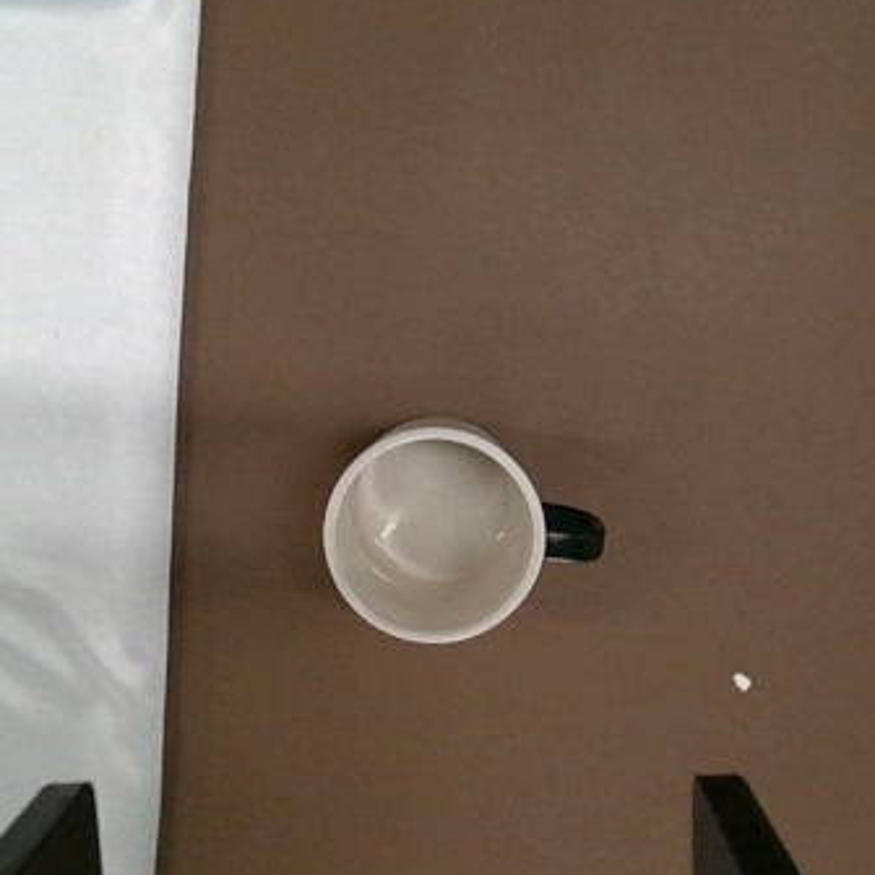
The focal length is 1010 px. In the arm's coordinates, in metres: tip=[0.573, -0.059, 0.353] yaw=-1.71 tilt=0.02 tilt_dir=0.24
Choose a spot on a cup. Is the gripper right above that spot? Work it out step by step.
Cup: at (444, 532)
Where the gripper would land: (441, 475)
Error right in the picture ≈ 0.001 m
Error up in the picture ≈ -0.029 m
Picture right, in the arm's axes = (cos(yaw), sin(yaw)) = (cos(-1.71), sin(-1.71)) = (-0.139, -0.990)
Picture up, in the arm's axes = (-sin(yaw), cos(yaw)) = (0.990, -0.139)
Move = error right · picture right + error up · picture up = 0.001 · (-0.139, -0.990) + (-0.029) · (0.990, -0.139) = (-0.029, 0.003) m
Goal = tip + move = (0.573, -0.059) + (-0.029, 0.003) = (0.544, -0.056) m
Distance to move = √((-0.029)² + 0.003²) = 0.029 m
Lined up (within 0.02 m)? 0.029 ≥ 0.02, so no
